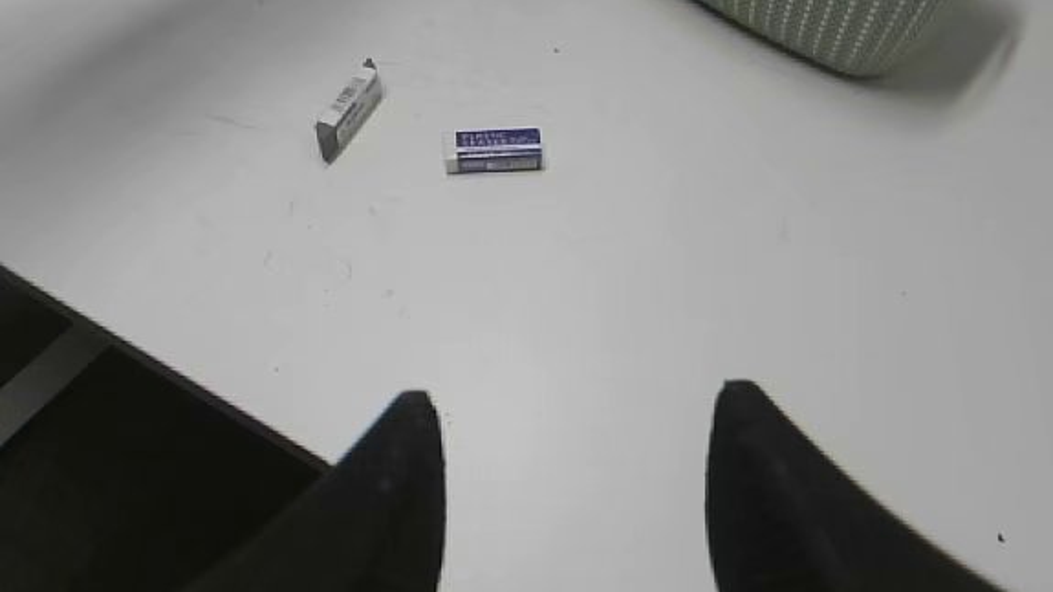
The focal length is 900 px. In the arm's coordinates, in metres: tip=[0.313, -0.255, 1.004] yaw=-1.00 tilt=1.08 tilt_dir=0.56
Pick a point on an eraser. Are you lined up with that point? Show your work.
Eraser: at (497, 149)
Going straight down, the gripper lands: below the image
Gap right in the image: about -0.029 m
Gap up in the image: about 0.260 m
Image right, in the arm's axes = (cos(yaw), sin(yaw)) = (cos(-1.00), sin(-1.00)) = (0.540, -0.841)
Image up, in the arm's axes = (-sin(yaw), cos(yaw)) = (0.841, 0.540)
Move = gap right * image right + gap up * image up = -0.029 * (0.540, -0.841) + 0.260 * (0.841, 0.540) = (0.203, 0.165) m
Target = tip + move = (0.313, -0.255) + (0.203, 0.165) = (0.516, -0.090) m
Distance to move = sqrt(0.203^2 + 0.165^2) = 0.262 m
Lined up (within 0.02 m)? 0.262 >= 0.02, so no
